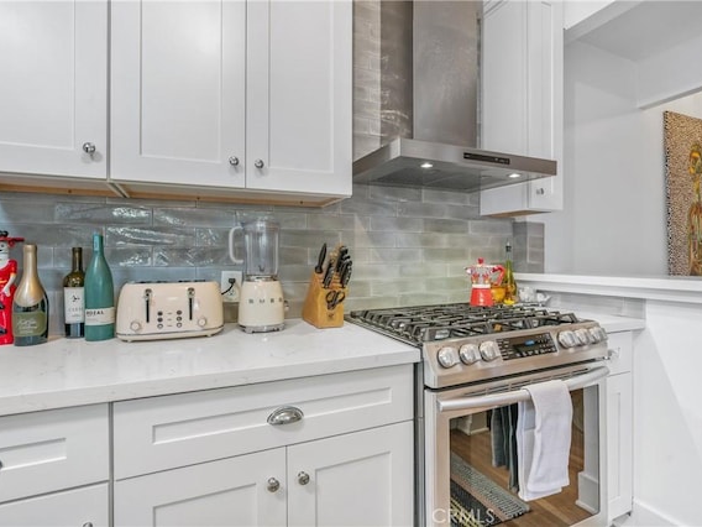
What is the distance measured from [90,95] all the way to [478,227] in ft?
6.17

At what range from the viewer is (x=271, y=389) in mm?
1001

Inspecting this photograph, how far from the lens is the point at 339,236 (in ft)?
5.91

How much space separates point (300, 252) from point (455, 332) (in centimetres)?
78

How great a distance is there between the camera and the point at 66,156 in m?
1.10

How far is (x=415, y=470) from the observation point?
1.19 metres

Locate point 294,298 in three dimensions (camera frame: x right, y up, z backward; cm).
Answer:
(-26, -16, -171)

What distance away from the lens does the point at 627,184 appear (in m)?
2.65

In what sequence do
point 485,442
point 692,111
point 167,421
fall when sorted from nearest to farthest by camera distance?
point 167,421 < point 485,442 < point 692,111

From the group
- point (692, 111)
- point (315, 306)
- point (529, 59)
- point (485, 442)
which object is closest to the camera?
point (485, 442)

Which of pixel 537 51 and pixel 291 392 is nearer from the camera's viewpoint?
pixel 291 392

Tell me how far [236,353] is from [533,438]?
3.45 feet

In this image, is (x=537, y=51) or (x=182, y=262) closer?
(x=182, y=262)

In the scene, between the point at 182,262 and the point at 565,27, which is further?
the point at 565,27

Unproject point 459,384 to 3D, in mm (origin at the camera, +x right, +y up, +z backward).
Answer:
(341, -381, -1188)

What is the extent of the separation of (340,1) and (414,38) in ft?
1.33

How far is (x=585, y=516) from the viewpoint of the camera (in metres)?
1.50

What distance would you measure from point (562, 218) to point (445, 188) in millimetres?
877

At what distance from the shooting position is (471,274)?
195 centimetres

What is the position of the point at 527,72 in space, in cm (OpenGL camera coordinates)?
(89, 97, -191)

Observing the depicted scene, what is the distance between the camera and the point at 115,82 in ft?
3.73

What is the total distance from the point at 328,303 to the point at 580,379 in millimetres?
984

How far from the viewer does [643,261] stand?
2.76 m
